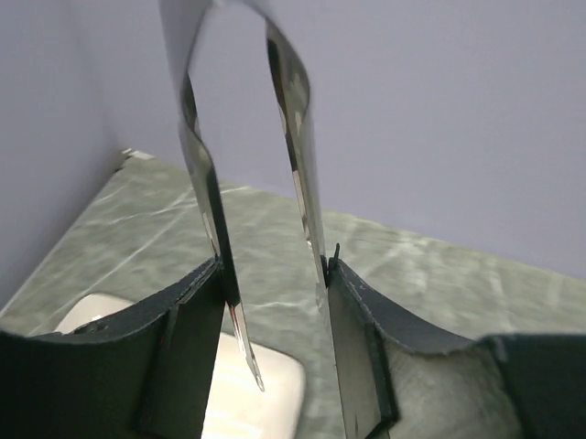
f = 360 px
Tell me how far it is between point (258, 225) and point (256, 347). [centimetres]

17.3

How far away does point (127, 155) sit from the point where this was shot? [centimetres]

54.0

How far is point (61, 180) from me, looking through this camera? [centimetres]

45.9

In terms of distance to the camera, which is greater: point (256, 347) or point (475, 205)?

point (475, 205)

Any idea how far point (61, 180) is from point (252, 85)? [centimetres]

27.7

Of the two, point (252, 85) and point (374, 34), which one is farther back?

point (252, 85)

